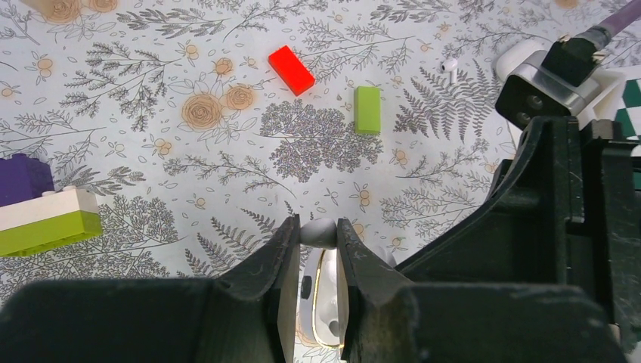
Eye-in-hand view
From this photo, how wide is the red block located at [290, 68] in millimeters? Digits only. 27
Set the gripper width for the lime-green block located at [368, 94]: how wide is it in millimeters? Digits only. 28
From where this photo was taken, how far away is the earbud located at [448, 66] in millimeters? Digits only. 375
